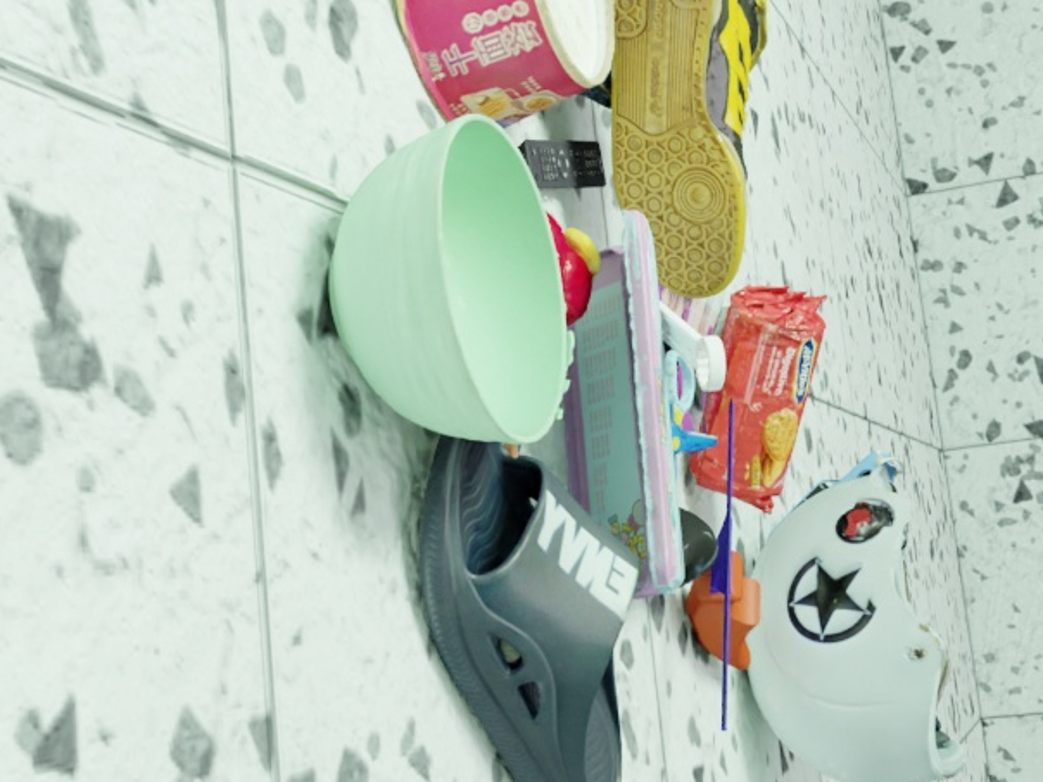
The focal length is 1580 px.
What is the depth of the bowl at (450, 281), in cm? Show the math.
Edges: (468, 115), (468, 441)
Physical size ≈ 14.9 cm
Size in pixels = 441 - 115 = 326 px
Distance from the camera = focal length × physical size / size in pixels = 1580 × 14.9 / 326 = 72.2 cm
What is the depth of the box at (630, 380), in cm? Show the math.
Edges: (625, 210), (659, 596)
Physical size ≈ 22.5 cm
Size in pixels = √((659 - 625)² + (596 - 210)²) = 387 px
Distance from the camera = focal length × physical size / size in pixels = 1580 × 22.5 / 387 = 91.9 cm
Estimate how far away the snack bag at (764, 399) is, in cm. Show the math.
Edges: (786, 287), (733, 496)
Physical size ≈ 16.7 cm
Size in pixels = √((786 - 733)² + (496 - 287)²) = 216 px
Distance from the camera = focal length × physical size / size in pixels = 1580 × 16.7 / 216 = 122.2 cm
